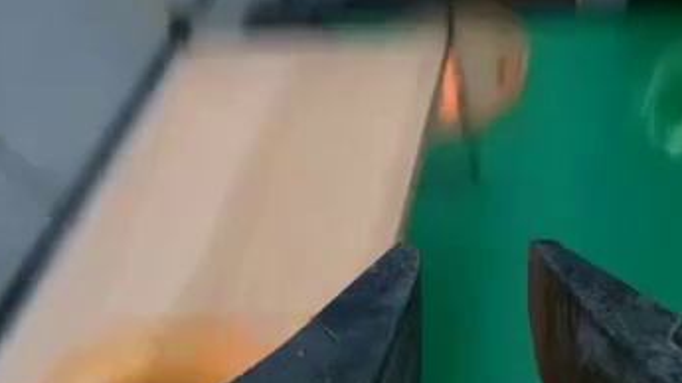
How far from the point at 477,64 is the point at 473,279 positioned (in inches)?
8.93

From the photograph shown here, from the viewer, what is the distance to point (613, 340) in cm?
6.7

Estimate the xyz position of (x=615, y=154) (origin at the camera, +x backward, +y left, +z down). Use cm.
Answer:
(-49.0, -22.1, -2.9)

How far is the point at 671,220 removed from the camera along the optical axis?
0.442 meters

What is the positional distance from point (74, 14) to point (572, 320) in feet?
9.296

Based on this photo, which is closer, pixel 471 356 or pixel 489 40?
pixel 471 356

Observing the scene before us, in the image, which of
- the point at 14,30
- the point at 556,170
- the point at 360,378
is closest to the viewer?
the point at 360,378

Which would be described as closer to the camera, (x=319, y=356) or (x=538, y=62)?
(x=319, y=356)

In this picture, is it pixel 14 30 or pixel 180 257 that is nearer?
pixel 180 257

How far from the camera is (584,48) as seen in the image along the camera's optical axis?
0.573 m

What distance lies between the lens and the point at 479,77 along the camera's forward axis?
581 mm

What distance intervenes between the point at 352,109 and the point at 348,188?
6.2 centimetres

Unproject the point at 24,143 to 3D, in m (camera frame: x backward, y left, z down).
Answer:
(-2.176, 1.001, -0.158)

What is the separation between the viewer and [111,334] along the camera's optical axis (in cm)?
34.6

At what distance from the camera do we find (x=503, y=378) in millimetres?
414

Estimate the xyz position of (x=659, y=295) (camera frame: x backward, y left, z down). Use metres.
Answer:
(-0.412, -0.215, 0.071)

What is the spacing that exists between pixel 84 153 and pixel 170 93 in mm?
1729

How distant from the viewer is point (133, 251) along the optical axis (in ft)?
1.244

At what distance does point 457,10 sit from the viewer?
25.41 inches

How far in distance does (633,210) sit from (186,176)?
0.316m

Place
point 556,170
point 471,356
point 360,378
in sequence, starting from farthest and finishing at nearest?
point 556,170, point 471,356, point 360,378

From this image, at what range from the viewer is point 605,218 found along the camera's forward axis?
1.508 ft

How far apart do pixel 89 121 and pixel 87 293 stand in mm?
1923
